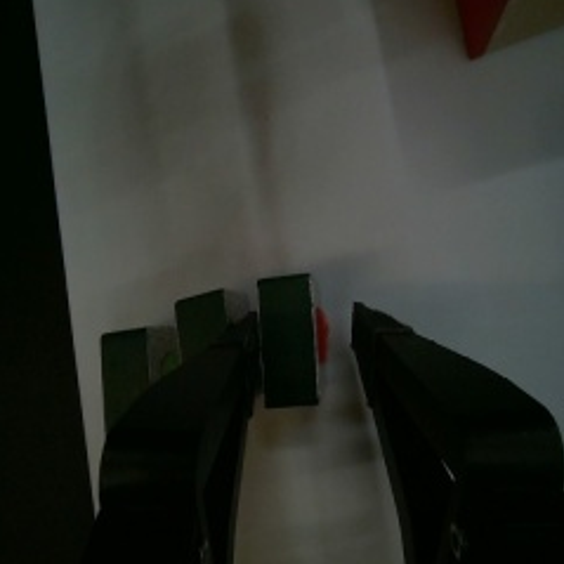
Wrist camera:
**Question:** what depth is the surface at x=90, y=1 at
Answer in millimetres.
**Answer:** I'd say 207 mm.

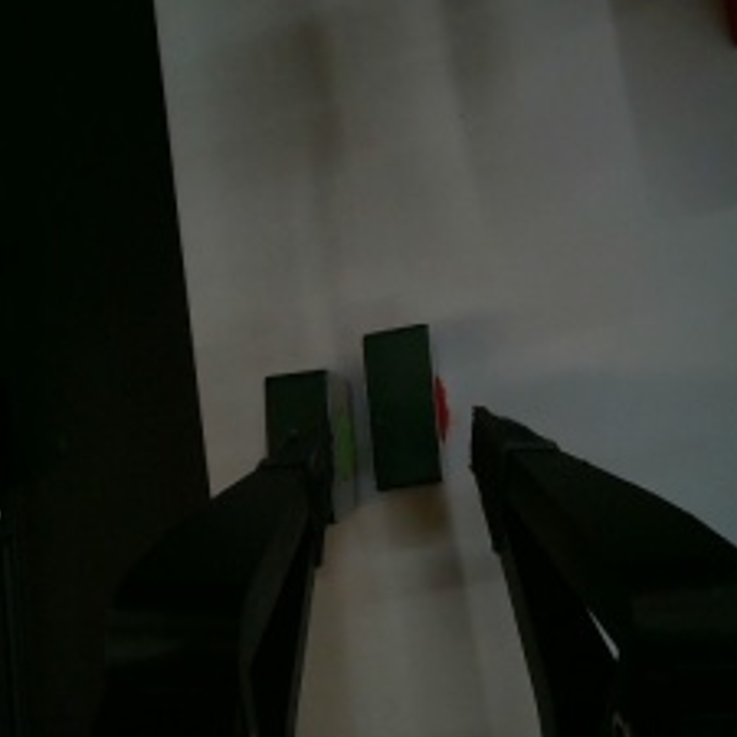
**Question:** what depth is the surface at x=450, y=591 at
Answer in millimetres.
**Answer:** I'd say 186 mm.

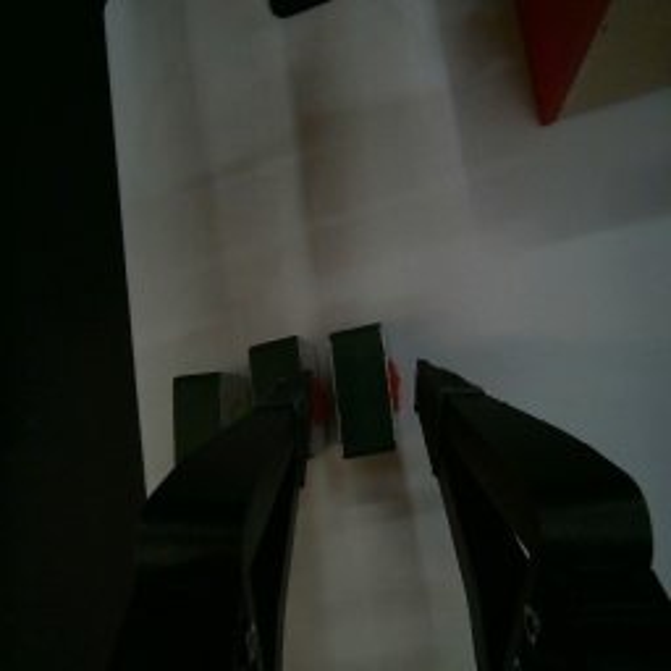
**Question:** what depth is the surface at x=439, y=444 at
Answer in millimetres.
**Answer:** I'd say 123 mm.

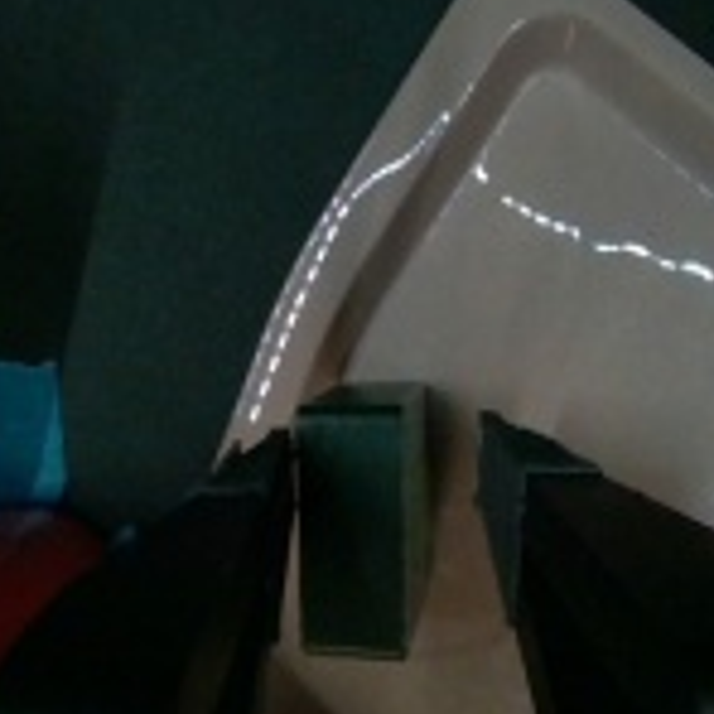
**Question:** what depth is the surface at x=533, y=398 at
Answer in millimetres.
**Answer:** I'd say 171 mm.

